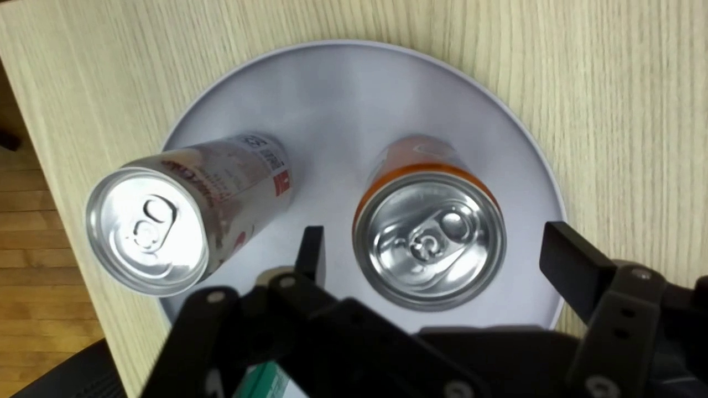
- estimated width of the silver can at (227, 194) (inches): 2
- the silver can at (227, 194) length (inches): 4
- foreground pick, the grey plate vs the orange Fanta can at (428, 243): orange Fanta can
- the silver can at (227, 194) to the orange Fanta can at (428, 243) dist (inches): 3
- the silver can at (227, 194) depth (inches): 7
